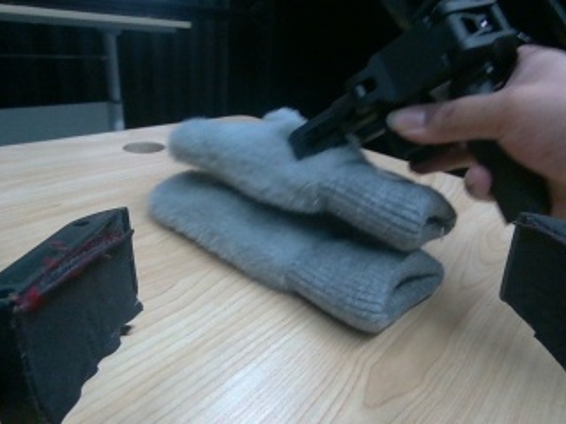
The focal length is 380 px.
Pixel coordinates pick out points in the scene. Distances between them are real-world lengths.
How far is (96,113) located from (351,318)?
1580 millimetres

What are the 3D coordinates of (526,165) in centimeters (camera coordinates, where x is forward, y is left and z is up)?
(18.0, -11.5, 2.2)

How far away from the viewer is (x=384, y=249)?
0.222m

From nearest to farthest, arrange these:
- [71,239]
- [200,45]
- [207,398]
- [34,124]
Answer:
[71,239], [207,398], [34,124], [200,45]

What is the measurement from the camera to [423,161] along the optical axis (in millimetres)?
236

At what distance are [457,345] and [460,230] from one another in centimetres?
15.5

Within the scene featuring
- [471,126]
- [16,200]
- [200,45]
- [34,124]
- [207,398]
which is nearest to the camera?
[207,398]

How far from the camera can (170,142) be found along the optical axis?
0.289 metres

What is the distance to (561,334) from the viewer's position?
7.6cm

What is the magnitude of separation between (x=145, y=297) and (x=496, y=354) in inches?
7.65

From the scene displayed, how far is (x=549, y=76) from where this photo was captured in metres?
0.174

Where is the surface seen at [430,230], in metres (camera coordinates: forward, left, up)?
(0.215, -0.083, -0.010)

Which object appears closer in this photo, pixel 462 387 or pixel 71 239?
pixel 71 239

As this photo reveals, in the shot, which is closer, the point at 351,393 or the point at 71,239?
the point at 71,239

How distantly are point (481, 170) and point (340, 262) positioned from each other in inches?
3.47

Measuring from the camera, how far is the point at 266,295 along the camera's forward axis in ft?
0.760

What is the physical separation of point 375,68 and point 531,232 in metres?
0.141

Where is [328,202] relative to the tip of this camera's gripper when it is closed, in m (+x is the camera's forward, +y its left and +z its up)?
(0.123, -0.017, 0.012)

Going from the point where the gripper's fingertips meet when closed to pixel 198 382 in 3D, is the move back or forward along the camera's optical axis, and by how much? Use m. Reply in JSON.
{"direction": "forward", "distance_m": 0.058}

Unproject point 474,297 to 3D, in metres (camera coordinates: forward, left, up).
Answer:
(0.247, -0.124, -0.056)

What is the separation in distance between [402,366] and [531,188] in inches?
4.22

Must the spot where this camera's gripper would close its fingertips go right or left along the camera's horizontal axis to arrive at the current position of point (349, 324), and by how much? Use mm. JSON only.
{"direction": "right", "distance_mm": 25}

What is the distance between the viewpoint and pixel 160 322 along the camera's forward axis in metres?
0.203

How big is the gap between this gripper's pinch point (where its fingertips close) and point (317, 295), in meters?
0.105

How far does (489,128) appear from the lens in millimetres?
180

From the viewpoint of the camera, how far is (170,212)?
0.938 ft
